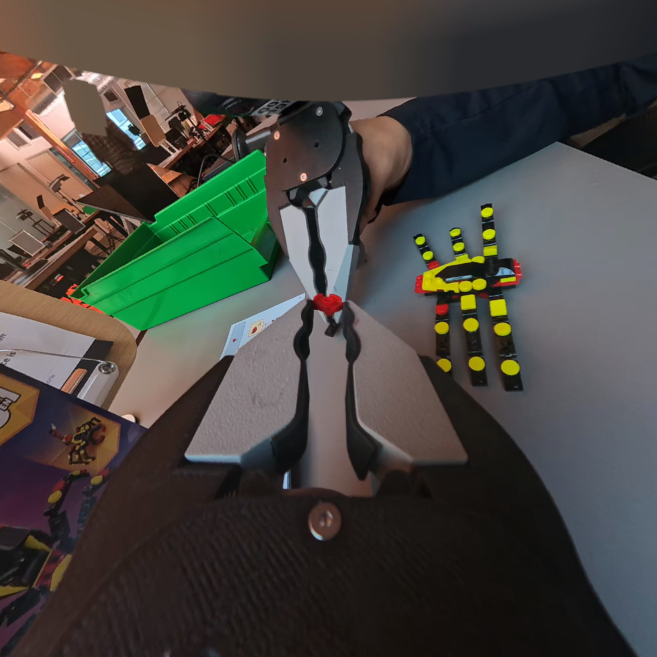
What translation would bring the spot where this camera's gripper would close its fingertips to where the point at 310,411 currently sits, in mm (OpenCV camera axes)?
(-13, 76, 50)

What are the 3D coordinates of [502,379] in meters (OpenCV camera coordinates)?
(0.098, 0.029, 0.155)

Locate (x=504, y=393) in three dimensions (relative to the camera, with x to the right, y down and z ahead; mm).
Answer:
(96, 35, 151)

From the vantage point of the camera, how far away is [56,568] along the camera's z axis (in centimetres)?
13.4

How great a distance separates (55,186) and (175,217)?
243.63 inches

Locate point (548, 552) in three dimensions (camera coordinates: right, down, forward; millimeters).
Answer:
(39, 40, 49)

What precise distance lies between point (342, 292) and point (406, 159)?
5.87 inches

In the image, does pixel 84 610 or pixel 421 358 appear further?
pixel 421 358

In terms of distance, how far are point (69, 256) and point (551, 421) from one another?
2121 mm

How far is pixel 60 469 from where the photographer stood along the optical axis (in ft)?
0.488

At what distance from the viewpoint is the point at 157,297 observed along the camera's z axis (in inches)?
15.24

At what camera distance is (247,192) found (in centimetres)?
46.3

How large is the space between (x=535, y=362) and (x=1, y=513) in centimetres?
27.2

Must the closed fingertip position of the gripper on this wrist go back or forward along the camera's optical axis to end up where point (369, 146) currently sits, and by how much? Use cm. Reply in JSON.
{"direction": "forward", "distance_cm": 7.2}

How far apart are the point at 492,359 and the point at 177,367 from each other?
326mm

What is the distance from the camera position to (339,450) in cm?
17.4

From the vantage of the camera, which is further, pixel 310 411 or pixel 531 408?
pixel 310 411

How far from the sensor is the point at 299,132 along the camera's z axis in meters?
0.203

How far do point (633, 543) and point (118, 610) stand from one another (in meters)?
0.158

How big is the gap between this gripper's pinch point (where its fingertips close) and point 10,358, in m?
0.270

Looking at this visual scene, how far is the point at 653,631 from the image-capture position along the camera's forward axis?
0.088 m

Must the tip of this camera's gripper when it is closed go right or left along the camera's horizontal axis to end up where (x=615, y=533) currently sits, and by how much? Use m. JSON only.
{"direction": "right", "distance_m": 0.108}

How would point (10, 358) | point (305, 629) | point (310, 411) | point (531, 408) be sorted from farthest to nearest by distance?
point (10, 358)
point (310, 411)
point (531, 408)
point (305, 629)

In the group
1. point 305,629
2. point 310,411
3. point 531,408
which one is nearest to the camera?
point 305,629

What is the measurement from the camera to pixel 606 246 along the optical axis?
17.5cm

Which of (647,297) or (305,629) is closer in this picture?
(305,629)

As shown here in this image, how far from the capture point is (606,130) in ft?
0.975
